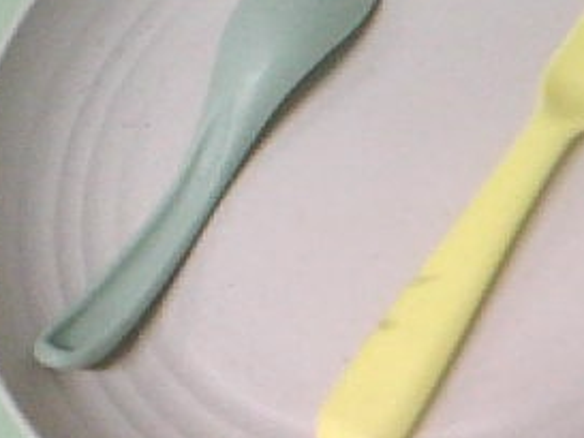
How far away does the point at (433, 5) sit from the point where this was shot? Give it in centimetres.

30.6 cm.

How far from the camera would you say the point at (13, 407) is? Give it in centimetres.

Looks like 25.5 cm.

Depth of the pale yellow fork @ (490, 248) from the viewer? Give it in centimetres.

Roughly 26.1 cm.

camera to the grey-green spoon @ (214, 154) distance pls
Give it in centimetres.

I'd say 29.7 cm.

